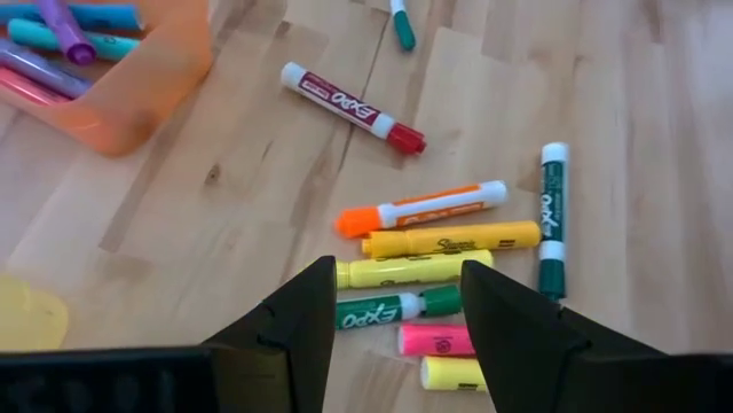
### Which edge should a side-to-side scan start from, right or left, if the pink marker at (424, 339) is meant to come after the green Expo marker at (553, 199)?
Right

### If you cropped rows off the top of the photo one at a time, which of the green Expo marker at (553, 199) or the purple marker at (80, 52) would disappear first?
The purple marker

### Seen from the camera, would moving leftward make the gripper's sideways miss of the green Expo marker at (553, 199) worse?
Yes

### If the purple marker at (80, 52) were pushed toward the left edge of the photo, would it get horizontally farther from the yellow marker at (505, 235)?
Yes

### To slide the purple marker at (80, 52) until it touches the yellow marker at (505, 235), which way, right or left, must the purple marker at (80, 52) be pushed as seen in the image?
Right

